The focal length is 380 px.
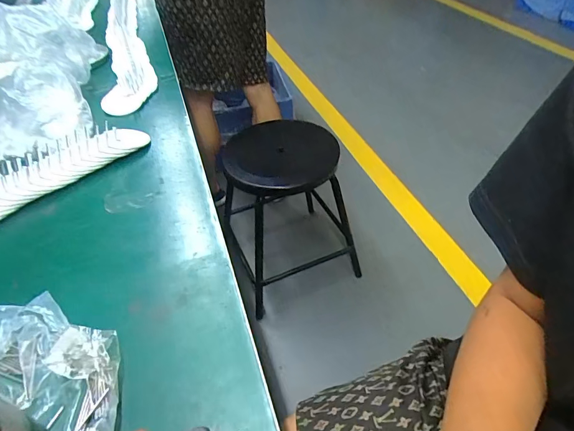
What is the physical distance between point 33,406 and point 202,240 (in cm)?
19.2

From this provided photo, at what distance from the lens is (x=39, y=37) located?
0.580m

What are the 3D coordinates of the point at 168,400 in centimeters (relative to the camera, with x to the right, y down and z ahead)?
(-8.8, 13.7, 28.2)

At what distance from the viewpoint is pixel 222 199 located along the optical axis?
153.1 cm

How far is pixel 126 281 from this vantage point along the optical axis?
0.365 meters

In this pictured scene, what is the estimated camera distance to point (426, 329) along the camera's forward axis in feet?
3.854

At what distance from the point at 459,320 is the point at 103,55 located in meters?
1.177

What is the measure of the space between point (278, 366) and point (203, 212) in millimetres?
724

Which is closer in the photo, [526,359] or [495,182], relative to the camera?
[526,359]

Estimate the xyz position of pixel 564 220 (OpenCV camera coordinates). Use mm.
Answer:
(195, 4, 268)

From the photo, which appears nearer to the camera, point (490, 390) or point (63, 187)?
point (490, 390)

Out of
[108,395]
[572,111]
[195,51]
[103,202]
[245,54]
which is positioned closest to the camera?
[572,111]

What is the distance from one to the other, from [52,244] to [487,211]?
0.440 m

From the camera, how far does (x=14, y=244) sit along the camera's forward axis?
400 mm

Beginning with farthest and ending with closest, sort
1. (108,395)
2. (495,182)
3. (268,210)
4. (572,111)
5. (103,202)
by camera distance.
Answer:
(268,210)
(103,202)
(495,182)
(108,395)
(572,111)

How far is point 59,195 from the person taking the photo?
1.485 ft

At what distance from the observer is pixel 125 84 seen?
611mm

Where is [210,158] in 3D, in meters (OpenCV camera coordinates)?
(-0.272, -0.202, 1.347)

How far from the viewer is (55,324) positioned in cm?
31.4

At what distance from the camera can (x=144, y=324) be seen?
0.329 metres

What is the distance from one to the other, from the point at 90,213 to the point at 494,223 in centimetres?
42.6

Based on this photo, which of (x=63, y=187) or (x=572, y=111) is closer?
(x=572, y=111)

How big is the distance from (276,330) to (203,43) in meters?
0.799
